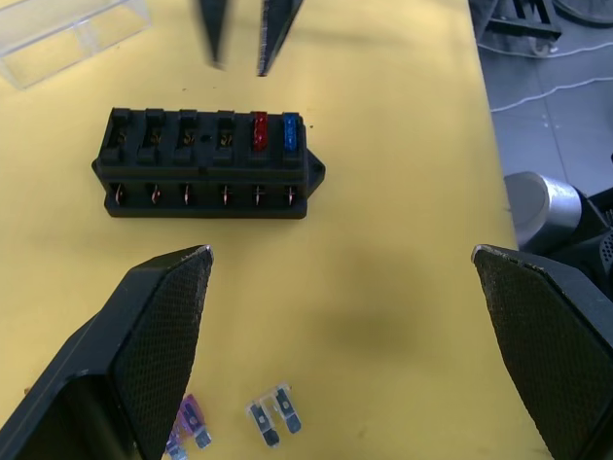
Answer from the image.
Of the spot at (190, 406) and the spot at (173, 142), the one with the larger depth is the spot at (173, 142).
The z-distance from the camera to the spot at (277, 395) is 14.2 cm.
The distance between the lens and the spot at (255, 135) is 16.5 cm.
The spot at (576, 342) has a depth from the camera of 6.5 cm.
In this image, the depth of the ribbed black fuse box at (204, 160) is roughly 16.1 cm.
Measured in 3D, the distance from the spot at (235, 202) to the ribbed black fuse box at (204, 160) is 2.5 cm.
